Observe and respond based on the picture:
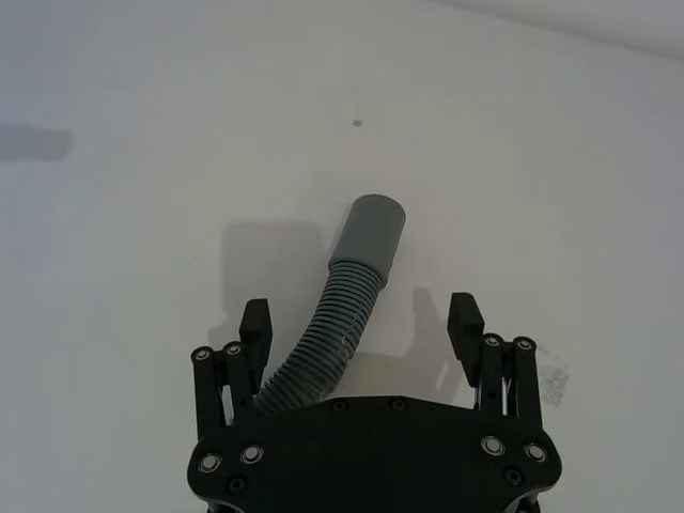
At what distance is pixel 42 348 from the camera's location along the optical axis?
0.613 feet

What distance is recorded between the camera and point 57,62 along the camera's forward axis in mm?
267

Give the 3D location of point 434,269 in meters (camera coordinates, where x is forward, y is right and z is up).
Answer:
(0.215, 0.046, -0.007)

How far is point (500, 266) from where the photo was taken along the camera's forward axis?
21.7 cm

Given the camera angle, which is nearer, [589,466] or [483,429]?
[483,429]

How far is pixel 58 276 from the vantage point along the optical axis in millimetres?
203

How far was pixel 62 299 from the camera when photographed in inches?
7.79

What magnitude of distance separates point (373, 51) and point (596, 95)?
0.507ft

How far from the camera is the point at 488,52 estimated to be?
0.29 m

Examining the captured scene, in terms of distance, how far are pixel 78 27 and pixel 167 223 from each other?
0.572 feet

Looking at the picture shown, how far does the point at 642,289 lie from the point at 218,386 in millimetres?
210

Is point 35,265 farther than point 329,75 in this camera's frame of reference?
No

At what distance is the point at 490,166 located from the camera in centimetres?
25.0

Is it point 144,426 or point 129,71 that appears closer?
point 144,426

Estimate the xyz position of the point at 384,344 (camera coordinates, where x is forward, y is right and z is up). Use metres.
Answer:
(0.194, 0.018, -0.041)

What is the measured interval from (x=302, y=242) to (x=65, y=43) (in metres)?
0.22

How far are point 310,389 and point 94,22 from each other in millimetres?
292

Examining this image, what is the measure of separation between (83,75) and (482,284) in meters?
0.27

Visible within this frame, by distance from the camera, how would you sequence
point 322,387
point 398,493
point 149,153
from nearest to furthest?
point 398,493 → point 322,387 → point 149,153

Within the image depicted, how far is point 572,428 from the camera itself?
17.6 centimetres

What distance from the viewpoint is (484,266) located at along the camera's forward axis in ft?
0.71

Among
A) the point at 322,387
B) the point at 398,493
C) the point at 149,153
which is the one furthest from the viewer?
the point at 149,153

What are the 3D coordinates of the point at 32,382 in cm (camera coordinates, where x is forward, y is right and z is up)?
(18.0, -13.5, -5.5)
